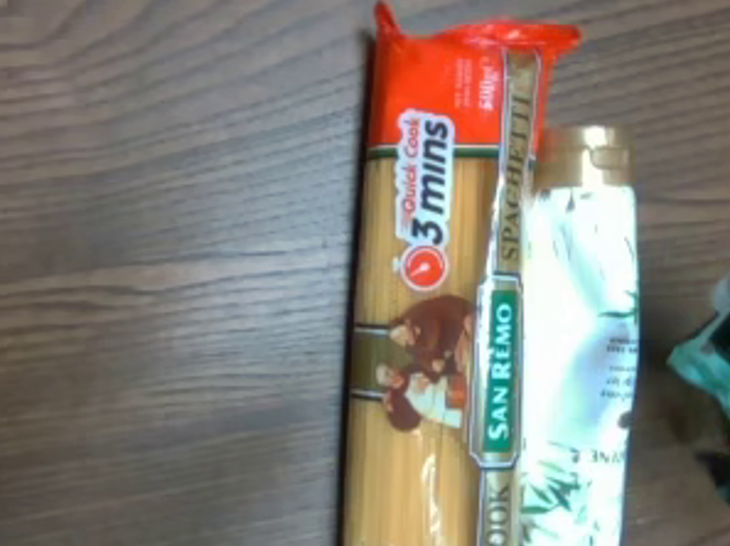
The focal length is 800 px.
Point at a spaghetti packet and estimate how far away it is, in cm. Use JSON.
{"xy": [458, 77], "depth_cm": 33.4}
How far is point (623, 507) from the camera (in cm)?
39.8
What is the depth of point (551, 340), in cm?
35.2
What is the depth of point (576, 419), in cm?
35.3
